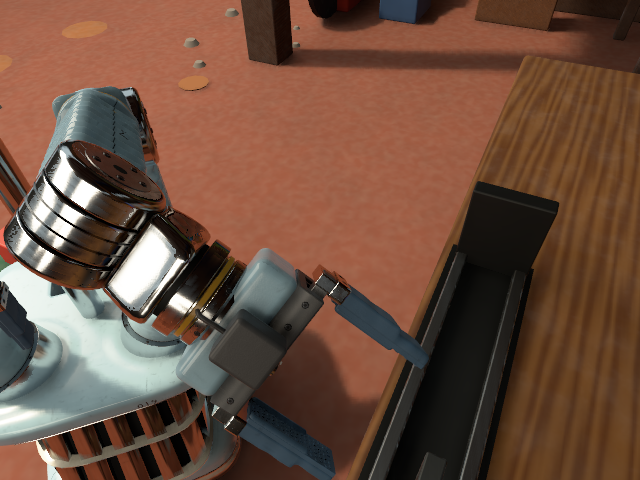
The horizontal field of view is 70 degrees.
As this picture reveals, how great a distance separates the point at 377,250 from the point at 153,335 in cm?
102.0

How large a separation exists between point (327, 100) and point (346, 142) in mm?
421

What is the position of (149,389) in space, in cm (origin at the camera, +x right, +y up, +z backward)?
(-32.8, -28.8, -87.1)

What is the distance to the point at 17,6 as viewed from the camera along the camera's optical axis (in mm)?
3670

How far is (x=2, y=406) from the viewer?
2.768 ft

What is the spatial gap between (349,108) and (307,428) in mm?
1728

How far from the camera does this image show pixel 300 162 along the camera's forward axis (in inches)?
83.75

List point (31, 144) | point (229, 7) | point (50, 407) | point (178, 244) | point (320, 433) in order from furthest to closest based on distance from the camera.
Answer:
1. point (229, 7)
2. point (31, 144)
3. point (320, 433)
4. point (50, 407)
5. point (178, 244)

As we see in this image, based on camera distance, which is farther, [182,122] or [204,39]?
[204,39]

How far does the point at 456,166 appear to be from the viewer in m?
2.08

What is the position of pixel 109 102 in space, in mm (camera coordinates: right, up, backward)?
(-203, 133, -437)

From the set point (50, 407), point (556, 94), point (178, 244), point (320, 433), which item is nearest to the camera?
point (178, 244)

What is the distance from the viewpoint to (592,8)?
3.22 metres

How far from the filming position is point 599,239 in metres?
0.68

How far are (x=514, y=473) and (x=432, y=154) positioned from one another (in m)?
1.84

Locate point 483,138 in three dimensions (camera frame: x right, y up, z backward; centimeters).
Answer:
(80.6, 50.0, -222.9)

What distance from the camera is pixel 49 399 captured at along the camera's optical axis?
0.85 m

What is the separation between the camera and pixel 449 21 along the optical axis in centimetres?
325.3

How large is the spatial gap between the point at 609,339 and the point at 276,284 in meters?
0.49

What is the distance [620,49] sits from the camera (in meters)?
2.88

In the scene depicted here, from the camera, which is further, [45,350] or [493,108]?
[493,108]

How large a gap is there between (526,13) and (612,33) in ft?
1.92

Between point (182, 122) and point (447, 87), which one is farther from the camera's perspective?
point (447, 87)
